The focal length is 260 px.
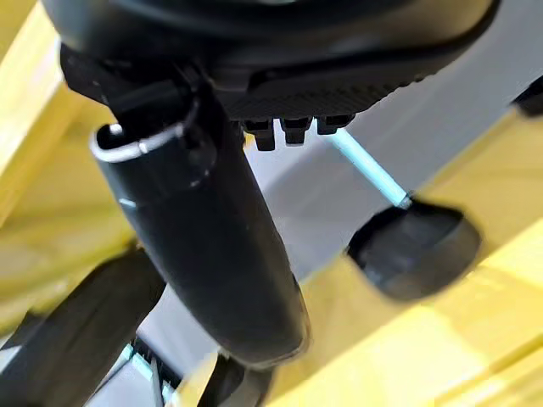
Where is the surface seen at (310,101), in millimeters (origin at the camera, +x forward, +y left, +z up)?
(68, -10, 29)

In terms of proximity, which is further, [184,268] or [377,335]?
[377,335]

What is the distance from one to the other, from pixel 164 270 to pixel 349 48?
0.208 ft

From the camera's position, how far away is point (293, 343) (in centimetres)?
8.3

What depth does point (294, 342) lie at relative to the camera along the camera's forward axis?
0.083 metres

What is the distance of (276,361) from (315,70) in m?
0.087

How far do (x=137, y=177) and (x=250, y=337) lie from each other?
0.056 meters

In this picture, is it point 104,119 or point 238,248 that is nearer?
point 238,248

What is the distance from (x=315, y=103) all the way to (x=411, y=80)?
2.3cm

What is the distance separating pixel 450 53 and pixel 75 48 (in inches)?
2.96

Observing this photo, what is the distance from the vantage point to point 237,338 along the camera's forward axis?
7.6 centimetres

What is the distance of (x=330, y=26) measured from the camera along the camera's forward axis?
0.045m

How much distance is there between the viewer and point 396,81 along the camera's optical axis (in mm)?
61

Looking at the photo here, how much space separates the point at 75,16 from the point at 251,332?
82 mm

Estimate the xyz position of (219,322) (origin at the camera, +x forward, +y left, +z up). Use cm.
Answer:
(7.2, 1.4, -3.1)

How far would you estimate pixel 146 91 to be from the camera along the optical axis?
0.158ft

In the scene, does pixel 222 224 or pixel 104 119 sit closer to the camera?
pixel 222 224

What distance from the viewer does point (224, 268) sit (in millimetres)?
62

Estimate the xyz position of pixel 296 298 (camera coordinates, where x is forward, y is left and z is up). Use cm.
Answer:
(7.9, -0.8, -2.7)

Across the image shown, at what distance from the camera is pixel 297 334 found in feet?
0.272

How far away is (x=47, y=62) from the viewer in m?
0.164
